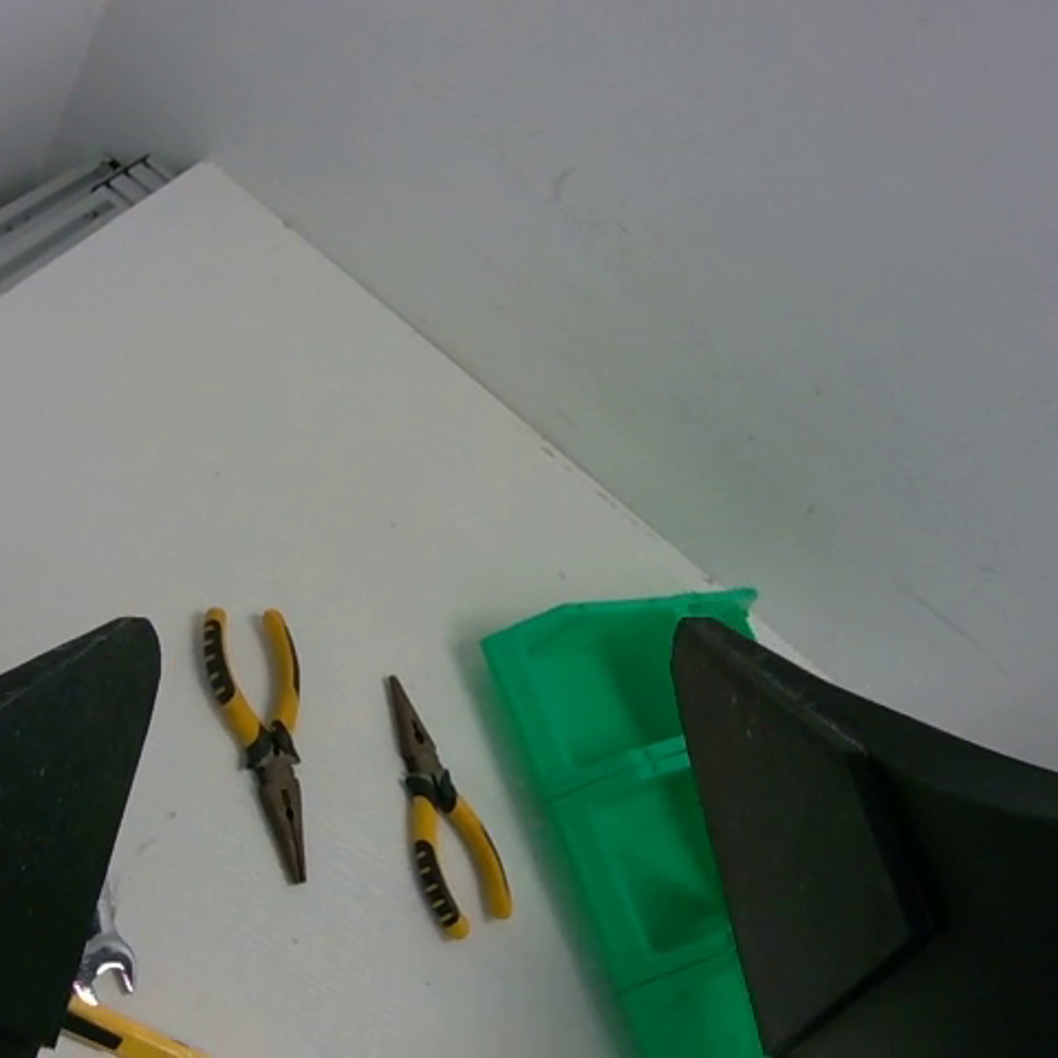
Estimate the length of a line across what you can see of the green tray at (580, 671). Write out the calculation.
True size ≈ 27.5 cm
Edges: (619, 602), (625, 1014)
Apparent size = √((625 − 619)² + (1014 − 602)²) = 412 px
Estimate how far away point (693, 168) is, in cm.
68.1
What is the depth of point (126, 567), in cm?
50.3
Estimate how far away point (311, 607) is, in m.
0.571
